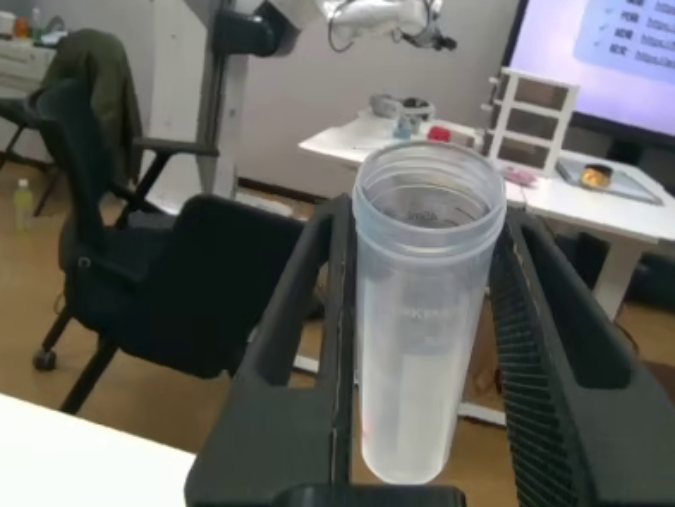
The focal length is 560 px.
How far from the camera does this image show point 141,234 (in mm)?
1315

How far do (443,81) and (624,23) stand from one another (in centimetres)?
89.3

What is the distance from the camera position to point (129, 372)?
5.362 ft

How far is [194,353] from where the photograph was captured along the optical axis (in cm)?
103.4

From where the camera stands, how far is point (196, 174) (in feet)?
6.800

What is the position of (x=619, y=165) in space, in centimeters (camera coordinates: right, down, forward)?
(114.0, -35.4, 216.4)

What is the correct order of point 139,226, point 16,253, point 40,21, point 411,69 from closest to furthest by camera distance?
point 139,226, point 16,253, point 411,69, point 40,21

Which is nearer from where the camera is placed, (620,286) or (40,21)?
(620,286)

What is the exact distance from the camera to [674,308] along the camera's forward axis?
9.085 feet

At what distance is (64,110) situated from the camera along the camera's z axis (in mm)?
1083

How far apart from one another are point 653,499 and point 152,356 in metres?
1.019

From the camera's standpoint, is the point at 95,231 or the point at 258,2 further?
the point at 258,2

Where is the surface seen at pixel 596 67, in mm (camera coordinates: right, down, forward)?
(1186, -847, 2444)

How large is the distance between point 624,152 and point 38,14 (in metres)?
3.256

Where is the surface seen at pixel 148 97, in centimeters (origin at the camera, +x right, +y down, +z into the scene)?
(-109.3, -91.1, 331.4)

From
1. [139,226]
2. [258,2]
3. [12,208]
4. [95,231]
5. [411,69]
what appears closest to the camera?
[95,231]

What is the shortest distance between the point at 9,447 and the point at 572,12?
2.663m

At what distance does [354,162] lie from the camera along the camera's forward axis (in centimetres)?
141.1

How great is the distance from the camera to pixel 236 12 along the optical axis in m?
1.770

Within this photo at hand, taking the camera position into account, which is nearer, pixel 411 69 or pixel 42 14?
pixel 411 69

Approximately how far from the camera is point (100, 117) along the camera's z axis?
8.170ft

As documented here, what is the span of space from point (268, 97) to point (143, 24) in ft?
2.756

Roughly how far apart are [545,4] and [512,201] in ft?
5.068
